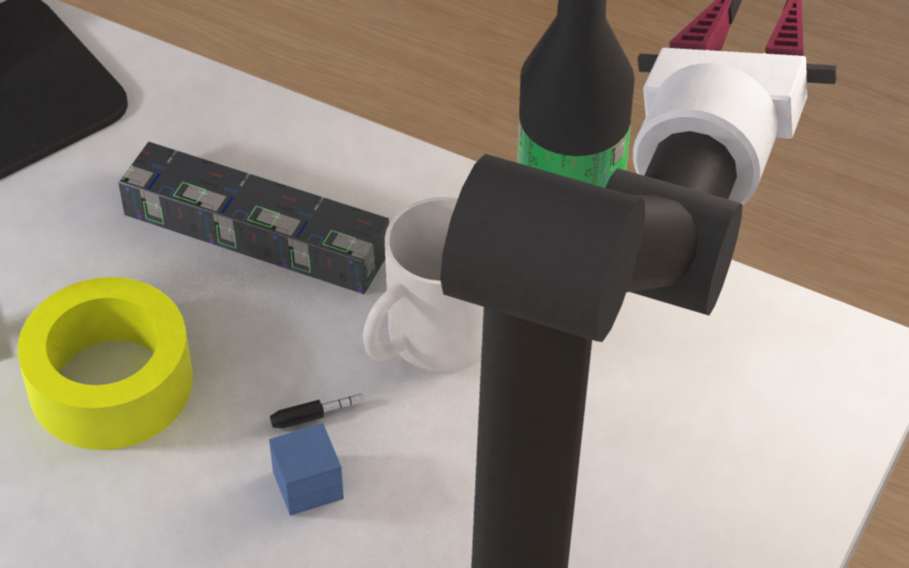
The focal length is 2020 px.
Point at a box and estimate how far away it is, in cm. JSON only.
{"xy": [255, 216], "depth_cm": 146.0}
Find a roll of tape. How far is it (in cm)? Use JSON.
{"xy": [90, 325], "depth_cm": 141.5}
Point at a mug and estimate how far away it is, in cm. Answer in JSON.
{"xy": [421, 302], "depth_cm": 136.2}
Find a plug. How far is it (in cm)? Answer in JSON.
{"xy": [309, 411], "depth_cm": 137.9}
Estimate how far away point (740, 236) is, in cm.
264.5
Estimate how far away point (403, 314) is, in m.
1.38
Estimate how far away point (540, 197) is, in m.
0.82
